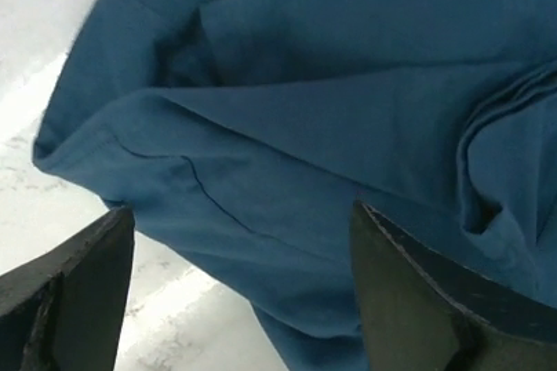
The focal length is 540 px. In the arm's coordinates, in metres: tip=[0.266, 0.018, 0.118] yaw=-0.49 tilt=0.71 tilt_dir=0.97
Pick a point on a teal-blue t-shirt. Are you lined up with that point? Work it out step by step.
Teal-blue t-shirt: at (465, 73)
Where the gripper would land if it went straight down: (225, 172)
Offset right in the image ≈ 0.102 m
Offset up in the image ≈ 0.038 m
Image right, in the arm's axes = (cos(yaw), sin(yaw)) = (cos(-0.49), sin(-0.49)) = (0.882, -0.471)
Image up, in the arm's axes = (-sin(yaw), cos(yaw)) = (0.471, 0.882)
Move = offset right × image right + offset up × image up = 0.102 × (0.882, -0.471) + 0.038 × (0.471, 0.882) = (0.108, -0.015) m
Target = tip + move = (0.266, 0.018) + (0.108, -0.015) = (0.374, 0.003) m
Length of the move = √(0.108² + (-0.015)²) = 0.109 m
Lined up (within 0.02 m)? 0.109 ≥ 0.02, so no
